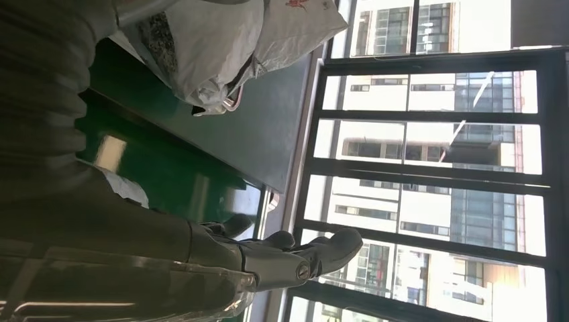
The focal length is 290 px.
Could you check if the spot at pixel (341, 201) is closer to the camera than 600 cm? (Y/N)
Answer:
Y
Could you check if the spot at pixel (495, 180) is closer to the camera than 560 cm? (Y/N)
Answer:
Y
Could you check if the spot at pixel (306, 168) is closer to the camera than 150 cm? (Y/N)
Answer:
N
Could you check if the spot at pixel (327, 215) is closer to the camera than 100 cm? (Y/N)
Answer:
N
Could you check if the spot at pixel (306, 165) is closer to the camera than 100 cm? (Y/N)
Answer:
N
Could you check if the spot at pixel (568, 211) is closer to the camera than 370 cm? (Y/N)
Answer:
Y
